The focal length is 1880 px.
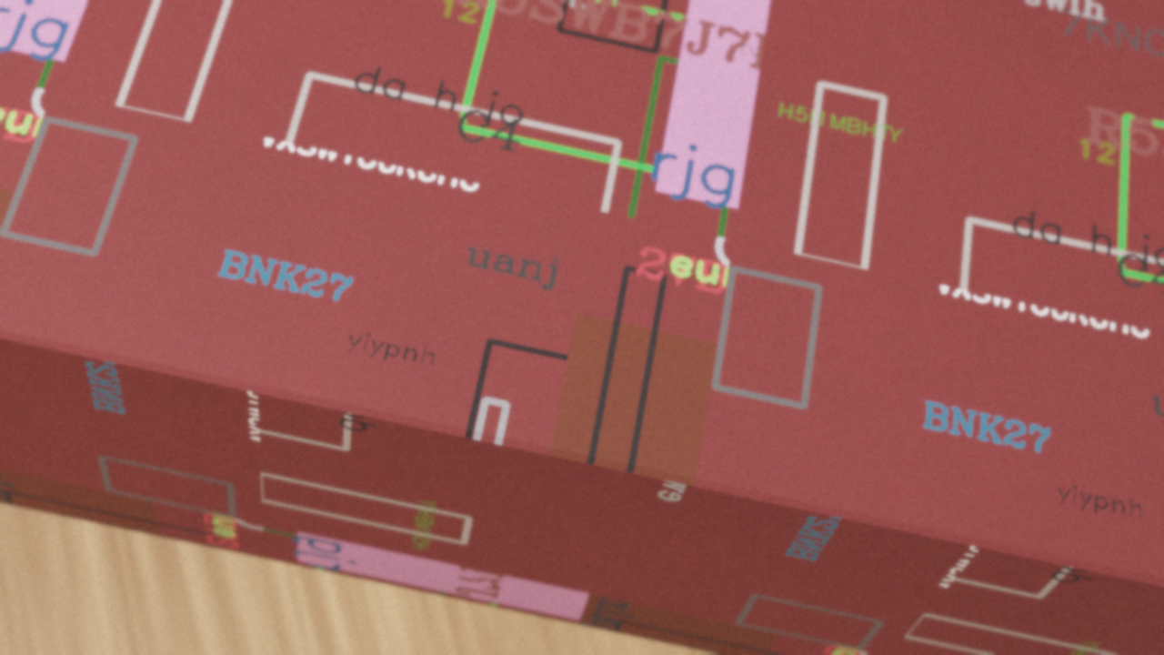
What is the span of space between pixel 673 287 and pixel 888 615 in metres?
0.058

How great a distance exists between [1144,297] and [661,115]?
0.241ft

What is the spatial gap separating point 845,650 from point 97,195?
129 mm

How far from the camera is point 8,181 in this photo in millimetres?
252

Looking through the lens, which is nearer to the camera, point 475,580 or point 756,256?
point 756,256

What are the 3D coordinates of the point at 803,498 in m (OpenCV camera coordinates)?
(0.029, 0.022, 0.245)

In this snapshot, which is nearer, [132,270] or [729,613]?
[132,270]

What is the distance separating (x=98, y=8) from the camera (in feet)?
0.877

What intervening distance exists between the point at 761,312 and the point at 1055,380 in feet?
0.137

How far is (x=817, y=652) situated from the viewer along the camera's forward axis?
28.9 cm

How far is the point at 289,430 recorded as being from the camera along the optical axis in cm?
25.1

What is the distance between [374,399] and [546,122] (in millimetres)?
51

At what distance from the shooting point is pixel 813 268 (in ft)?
0.861

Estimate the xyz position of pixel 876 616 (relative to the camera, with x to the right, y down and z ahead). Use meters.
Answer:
(0.043, 0.042, 0.272)

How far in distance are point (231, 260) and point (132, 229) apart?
0.046ft

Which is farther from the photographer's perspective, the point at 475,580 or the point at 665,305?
the point at 475,580

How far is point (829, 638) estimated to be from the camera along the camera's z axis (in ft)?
0.928

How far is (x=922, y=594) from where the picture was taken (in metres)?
0.263

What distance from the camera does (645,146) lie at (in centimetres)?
26.8

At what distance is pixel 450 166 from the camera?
10.34 inches

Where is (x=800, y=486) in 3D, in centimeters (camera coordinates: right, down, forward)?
(2.9, 2.1, 24.6)
